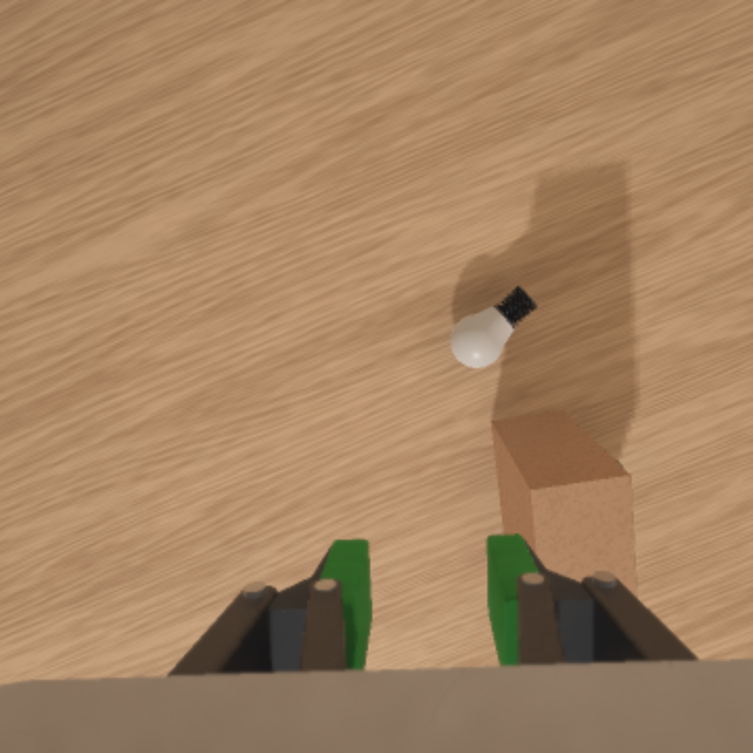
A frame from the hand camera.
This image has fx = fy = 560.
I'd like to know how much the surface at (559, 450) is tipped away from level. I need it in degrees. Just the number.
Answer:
90
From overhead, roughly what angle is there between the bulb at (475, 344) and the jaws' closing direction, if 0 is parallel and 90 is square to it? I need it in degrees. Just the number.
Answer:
40
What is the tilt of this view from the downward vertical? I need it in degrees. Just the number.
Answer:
14
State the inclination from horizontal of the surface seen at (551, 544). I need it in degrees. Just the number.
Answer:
0
